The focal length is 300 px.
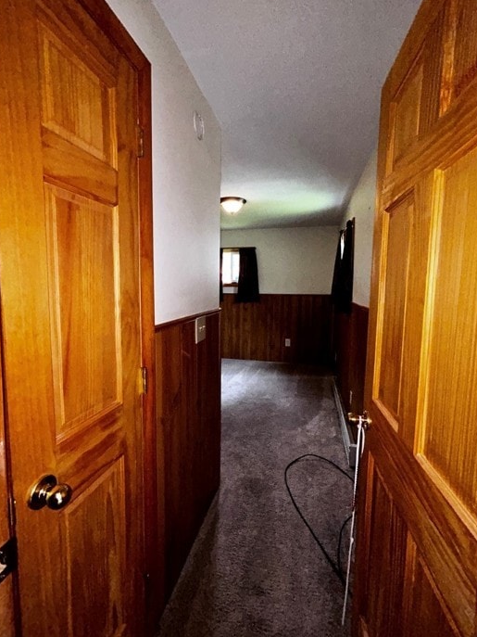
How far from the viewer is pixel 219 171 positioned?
6.19 ft

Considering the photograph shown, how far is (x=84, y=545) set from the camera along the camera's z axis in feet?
2.72

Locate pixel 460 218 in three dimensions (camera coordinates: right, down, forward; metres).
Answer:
(0.44, -0.20, 0.59)

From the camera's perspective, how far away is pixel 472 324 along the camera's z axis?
0.55m

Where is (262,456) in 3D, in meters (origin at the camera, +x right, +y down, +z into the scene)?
(0.20, 1.16, 2.54)

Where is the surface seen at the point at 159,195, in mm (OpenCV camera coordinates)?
(-309, -486, 1154)

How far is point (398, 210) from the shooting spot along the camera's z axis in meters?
0.92

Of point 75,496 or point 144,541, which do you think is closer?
point 75,496

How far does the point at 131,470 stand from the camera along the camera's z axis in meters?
1.04

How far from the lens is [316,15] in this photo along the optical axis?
1.09 metres

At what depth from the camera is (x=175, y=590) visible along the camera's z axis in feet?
4.64

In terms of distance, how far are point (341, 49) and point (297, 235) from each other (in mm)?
4178

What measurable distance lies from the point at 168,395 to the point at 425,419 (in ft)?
3.08

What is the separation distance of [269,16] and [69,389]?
4.79ft

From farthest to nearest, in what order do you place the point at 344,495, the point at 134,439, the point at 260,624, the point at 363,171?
the point at 363,171
the point at 344,495
the point at 260,624
the point at 134,439

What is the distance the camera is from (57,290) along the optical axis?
0.69 metres

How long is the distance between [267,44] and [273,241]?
4.33 metres

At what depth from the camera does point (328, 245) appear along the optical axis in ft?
17.2

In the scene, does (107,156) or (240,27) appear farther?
(240,27)

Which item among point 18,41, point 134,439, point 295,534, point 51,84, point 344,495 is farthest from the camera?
point 344,495

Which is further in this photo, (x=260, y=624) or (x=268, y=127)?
(x=268, y=127)

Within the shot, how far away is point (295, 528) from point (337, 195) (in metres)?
3.22

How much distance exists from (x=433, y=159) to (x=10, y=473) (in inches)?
44.2
